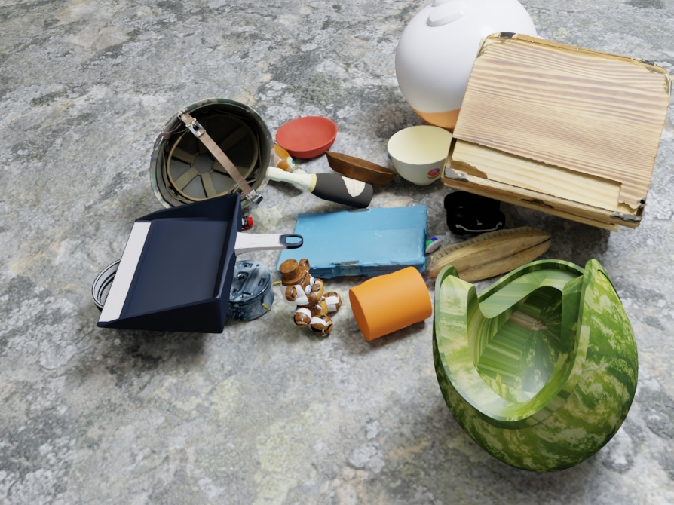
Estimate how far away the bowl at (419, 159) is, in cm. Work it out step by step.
Edges: (387, 149), (449, 149)
Actual size ~ 11.0 cm
Size in pixels = 449 - 387 = 62 px
Focal length ~ 690 px
Depth = focal length * actual size / size in pixels = 690 * 11.0 / 62 = 122.4 cm
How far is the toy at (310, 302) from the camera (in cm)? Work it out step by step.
Edges: (278, 268), (332, 327)
Actual size ~ 11.4 cm
Size in pixels = sqrt((332 - 278)**2 + (327 - 268)**2) = 80 px
Depth = focal length * actual size / size in pixels = 690 * 11.4 / 80 = 98.3 cm
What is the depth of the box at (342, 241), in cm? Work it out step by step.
Edges: (279, 254), (426, 244)
Actual size ~ 23.7 cm
Size in pixels = sqrt((426 - 279)**2 + (254 - 244)**2) = 147 px
Depth = focal length * actual size / size in pixels = 690 * 23.7 / 147 = 111.2 cm
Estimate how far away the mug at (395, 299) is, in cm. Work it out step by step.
Edges: (353, 316), (427, 287)
Actual size ~ 11.3 cm
Size in pixels = sqrt((427 - 353)**2 + (316 - 287)**2) = 79 px
Depth = focal length * actual size / size in pixels = 690 * 11.3 / 79 = 98.7 cm
